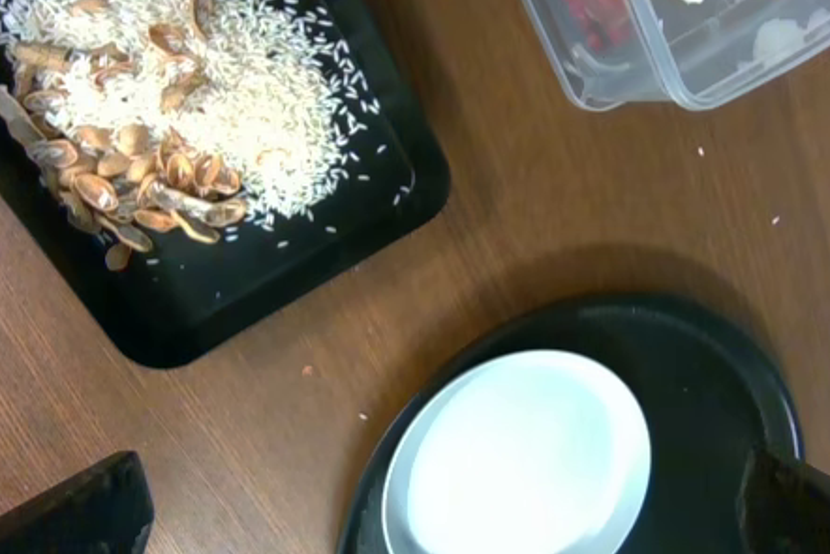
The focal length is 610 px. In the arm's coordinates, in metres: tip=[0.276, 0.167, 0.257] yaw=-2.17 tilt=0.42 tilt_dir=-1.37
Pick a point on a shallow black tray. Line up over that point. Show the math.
Shallow black tray: pixel (179, 303)
Spot straight below the gripper: (310, 257)
Offset right in the picture ≈ -0.070 m
Offset up in the picture ≈ -0.024 m
Picture right, in the arm's axes = (cos(yaw), sin(yaw)) = (cos(-2.17), sin(-2.17)) = (-0.564, -0.826)
Picture up, in the arm's axes = (-sin(yaw), cos(yaw)) = (0.826, -0.564)
Move = offset right × picture right + offset up × picture up = -0.070 × (-0.564, -0.826) + (-0.024) × (0.826, -0.564) = (0.020, 0.071) m
Goal = tip + move = (0.276, 0.167) + (0.020, 0.071) = (0.296, 0.238) m
Distance to move = √(0.020² + 0.071²) = 0.074 m
Lined up before moving (within 0.02 m)? 0.074 ≥ 0.02, so no
